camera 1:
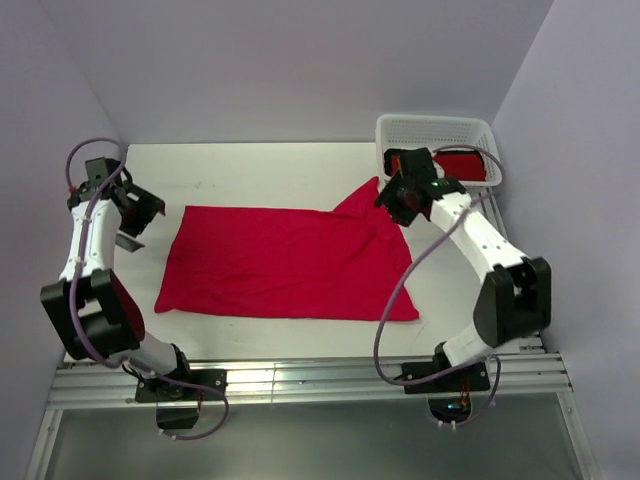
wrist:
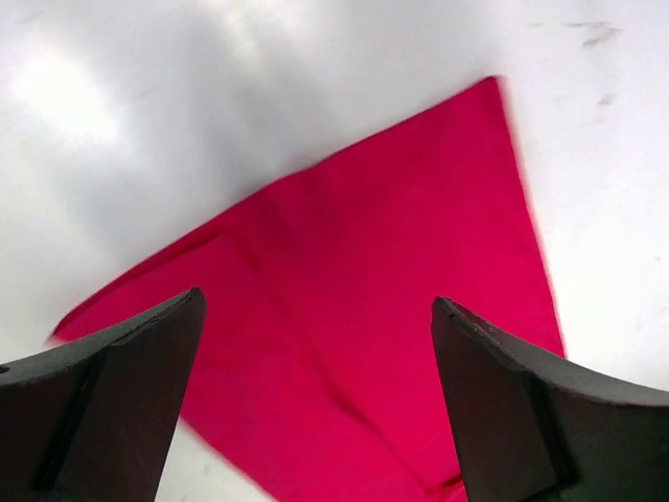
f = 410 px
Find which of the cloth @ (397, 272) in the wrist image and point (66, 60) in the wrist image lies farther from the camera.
the cloth @ (397, 272) in the wrist image
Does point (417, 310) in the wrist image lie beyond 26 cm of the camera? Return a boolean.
true
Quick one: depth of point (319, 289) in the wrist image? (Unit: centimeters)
30.4 cm
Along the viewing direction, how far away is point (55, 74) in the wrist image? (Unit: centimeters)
20.4 cm
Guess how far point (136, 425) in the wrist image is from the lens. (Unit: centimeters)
10.1 cm
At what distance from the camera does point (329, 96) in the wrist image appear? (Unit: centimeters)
24.6 cm
